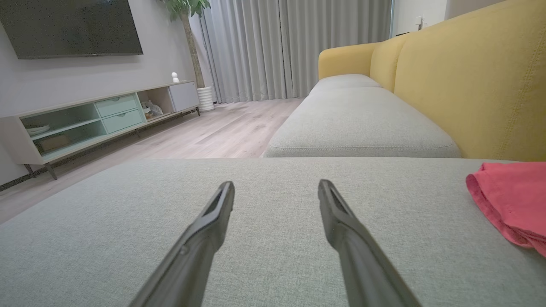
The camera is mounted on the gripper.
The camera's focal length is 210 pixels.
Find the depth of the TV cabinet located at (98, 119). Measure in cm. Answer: roughly 177.0 centimetres
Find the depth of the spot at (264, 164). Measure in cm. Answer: roughly 43.7 centimetres
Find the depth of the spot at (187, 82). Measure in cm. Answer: roughly 276.0 centimetres
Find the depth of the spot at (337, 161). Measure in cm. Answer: roughly 42.3 centimetres
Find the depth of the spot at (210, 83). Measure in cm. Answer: roughly 376.6 centimetres
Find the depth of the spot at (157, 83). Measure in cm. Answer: roughly 268.1 centimetres
